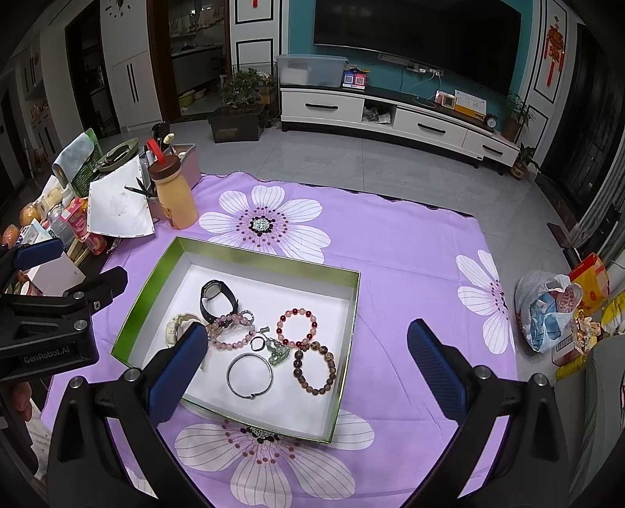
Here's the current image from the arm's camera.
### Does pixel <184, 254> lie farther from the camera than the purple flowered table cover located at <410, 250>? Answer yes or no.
No

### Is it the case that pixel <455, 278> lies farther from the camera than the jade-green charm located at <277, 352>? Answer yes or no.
Yes

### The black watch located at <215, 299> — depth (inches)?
13.6in

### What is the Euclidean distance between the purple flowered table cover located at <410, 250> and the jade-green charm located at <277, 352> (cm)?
29.6cm

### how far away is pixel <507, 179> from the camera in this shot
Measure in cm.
162.1cm

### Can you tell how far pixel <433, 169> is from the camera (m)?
1.513m

